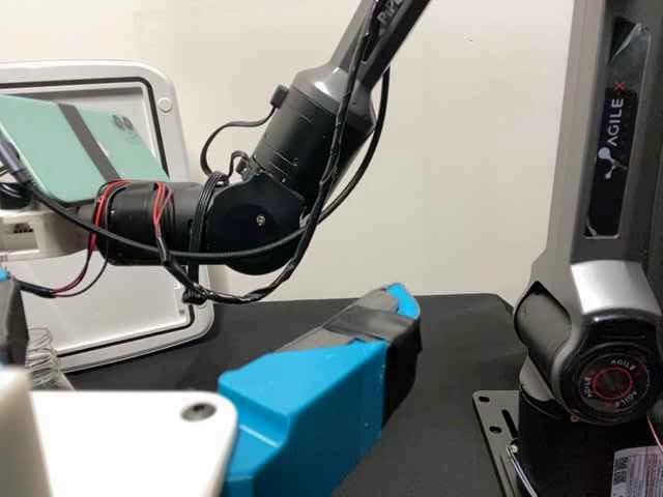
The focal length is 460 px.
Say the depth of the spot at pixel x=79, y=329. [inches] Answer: 23 inches.
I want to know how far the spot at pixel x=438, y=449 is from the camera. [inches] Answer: 16 inches.
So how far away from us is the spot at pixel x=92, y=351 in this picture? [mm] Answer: 588 millimetres.
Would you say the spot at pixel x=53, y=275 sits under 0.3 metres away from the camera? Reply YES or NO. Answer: NO.
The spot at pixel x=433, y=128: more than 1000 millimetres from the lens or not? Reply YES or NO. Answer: NO.
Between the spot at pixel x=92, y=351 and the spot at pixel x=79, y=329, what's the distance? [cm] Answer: 3 centimetres.
